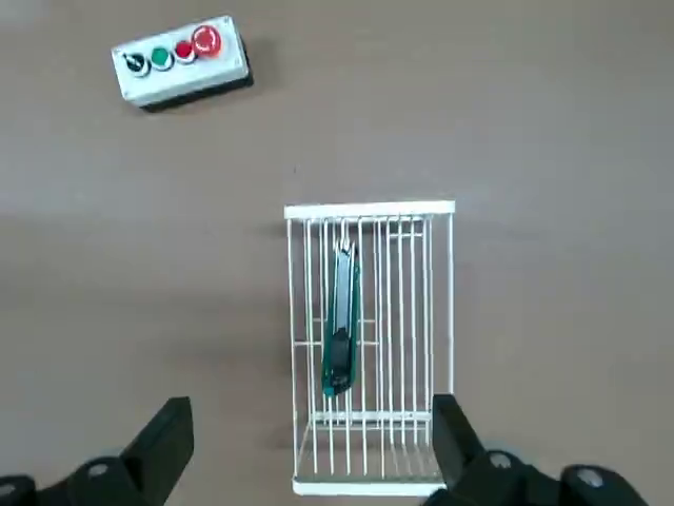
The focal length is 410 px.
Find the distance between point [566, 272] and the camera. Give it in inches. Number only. 23
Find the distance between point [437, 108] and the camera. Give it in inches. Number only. 23
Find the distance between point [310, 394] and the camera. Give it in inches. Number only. 24
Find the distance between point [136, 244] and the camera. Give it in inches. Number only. 24
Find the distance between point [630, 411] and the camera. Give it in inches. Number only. 23
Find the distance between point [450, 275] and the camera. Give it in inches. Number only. 23
